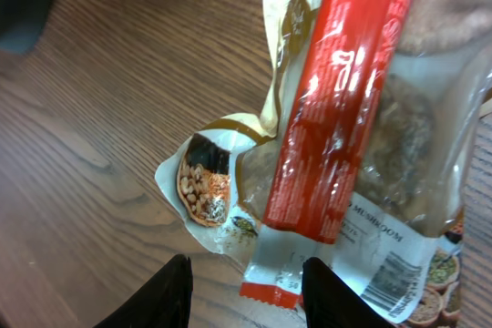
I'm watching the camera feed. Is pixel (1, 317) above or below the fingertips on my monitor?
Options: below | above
below
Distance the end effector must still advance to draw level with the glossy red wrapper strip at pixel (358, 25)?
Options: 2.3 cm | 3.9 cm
3.9 cm
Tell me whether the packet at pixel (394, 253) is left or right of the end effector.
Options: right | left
right
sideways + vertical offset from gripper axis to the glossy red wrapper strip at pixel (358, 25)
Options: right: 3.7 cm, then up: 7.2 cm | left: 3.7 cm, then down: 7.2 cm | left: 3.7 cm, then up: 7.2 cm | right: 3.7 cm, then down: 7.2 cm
right: 3.7 cm, then up: 7.2 cm
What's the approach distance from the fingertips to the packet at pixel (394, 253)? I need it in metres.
0.009 m
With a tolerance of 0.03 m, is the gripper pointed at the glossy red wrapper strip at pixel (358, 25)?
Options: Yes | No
No
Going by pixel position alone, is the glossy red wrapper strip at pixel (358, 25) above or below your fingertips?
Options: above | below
above
